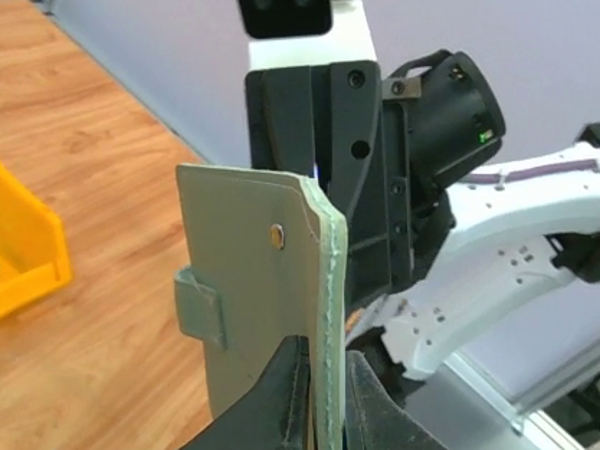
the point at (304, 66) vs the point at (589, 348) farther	the point at (589, 348)
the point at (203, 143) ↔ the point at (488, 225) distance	69.5 centimeters
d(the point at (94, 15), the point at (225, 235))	98.2 centimeters
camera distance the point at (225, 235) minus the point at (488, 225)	-25.6 centimeters
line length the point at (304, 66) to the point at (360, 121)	3.6 centimeters
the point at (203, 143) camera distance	104.8 centimeters
